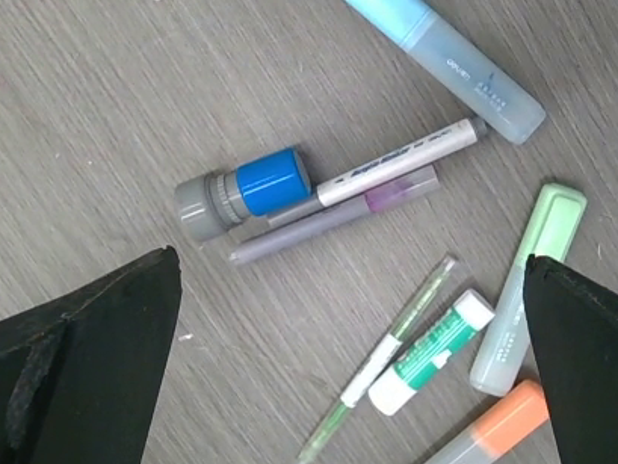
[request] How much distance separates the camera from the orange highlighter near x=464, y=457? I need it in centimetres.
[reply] 32.4 centimetres
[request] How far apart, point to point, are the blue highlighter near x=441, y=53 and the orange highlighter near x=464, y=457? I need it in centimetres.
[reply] 21.6 centimetres
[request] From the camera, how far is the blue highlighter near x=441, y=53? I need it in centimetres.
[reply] 27.6 centimetres
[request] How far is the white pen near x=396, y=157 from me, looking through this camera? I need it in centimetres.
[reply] 29.8 centimetres
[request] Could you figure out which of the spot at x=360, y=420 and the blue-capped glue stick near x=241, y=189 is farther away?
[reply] The spot at x=360, y=420
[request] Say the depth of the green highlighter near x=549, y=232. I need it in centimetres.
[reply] 28.8 centimetres
